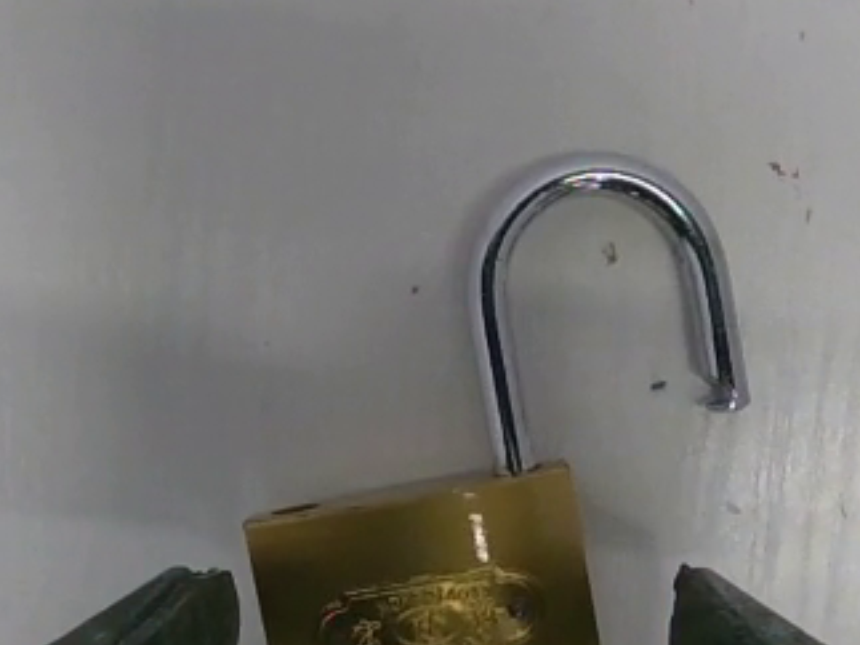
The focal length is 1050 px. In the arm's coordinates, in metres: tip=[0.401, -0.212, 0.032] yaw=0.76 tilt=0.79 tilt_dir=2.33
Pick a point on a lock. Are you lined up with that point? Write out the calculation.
Lock: at (427, 609)
Where the gripper would land if lowered straight down: (443, 592)
Offset right in the picture ≈ -0.003 m
Offset up in the picture ≈ -0.001 m
Picture right, in the arm's axes = (cos(yaw), sin(yaw)) = (cos(0.76), sin(0.76)) = (0.725, 0.689)
Picture up, in the arm's axes = (-sin(yaw), cos(yaw)) = (-0.689, 0.725)
Move = offset right × picture right + offset up × picture up = -0.003 × (0.725, 0.689) + (-0.001) × (-0.689, 0.725) = (-0.001, -0.003) m
Target = tip + move = (0.401, -0.212) + (-0.001, -0.003) = (0.400, -0.215) m
Distance to move = √((-0.001)² + (-0.003)²) = 0.003 m
Lined up (within 0.02 m)? 0.003 < 0.02, so yes
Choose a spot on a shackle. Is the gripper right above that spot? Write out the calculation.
Shackle: at (645, 187)
Where the gripper would land if lowered straight down: (443, 592)
Offset right in the picture ≈ 0.029 m
Offset up in the picture ≈ 0.058 m
Picture right, in the arm's axes = (cos(yaw), sin(yaw)) = (cos(0.76), sin(0.76)) = (0.725, 0.689)
Picture up, in the arm's axes = (-sin(yaw), cos(yaw)) = (-0.689, 0.725)
Move = offset right × picture right + offset up × picture up = 0.029 × (0.725, 0.689) + 0.058 × (-0.689, 0.725) = (-0.019, 0.062) m
Target = tip + move = (0.401, -0.212) + (-0.019, 0.062) = (0.382, -0.150) m
Distance to move = √((-0.019)² + 0.062²) = 0.065 m
Lined up (within 0.02 m)? 0.065 ≥ 0.02, so no
